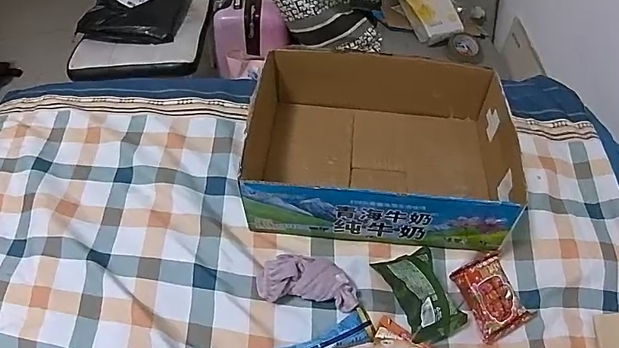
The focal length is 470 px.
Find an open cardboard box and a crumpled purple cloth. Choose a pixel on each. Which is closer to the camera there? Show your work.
Open cardboard box: pixel (377, 144), depth ≈ 66.4 cm
Crumpled purple cloth: pixel (305, 277), depth ≈ 54.0 cm
Comparison: 54.0 < 66.4
Answer: crumpled purple cloth
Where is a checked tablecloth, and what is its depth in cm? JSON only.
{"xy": [102, 261], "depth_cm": 56.6}
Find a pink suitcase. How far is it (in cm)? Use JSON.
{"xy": [242, 23], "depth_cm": 128.7}
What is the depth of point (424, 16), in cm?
121.9
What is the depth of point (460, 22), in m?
1.212
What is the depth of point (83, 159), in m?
0.662
